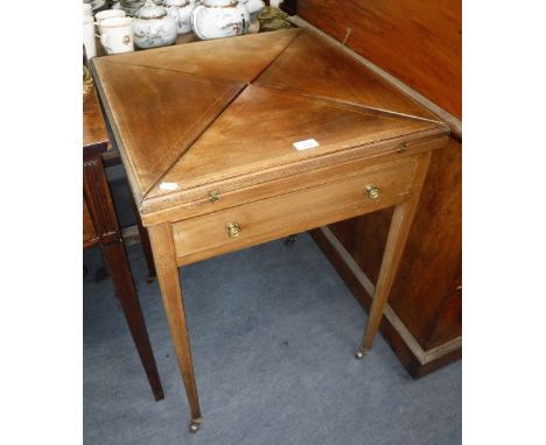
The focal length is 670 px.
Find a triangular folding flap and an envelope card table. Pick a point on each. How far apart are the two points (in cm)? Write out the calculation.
Triangular folding flap: pixel (278, 132), depth ≈ 118.7 cm
Envelope card table: pixel (261, 152), depth ≈ 113.9 cm
Gap in the image plane ≈ 4.9 cm
Depth gap = 118.7 − 113.9 = 4.8 cm
Distance = √(gap in the image plane² + depth gap²) = √(4.9² + 4.8²) = 6.9 cm
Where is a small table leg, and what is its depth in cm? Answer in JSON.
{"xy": [118, 262], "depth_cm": 124.8}
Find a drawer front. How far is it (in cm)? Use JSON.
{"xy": [292, 212], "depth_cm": 120.8}
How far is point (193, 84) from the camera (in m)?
1.33
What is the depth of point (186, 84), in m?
1.33
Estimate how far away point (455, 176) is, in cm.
136.4
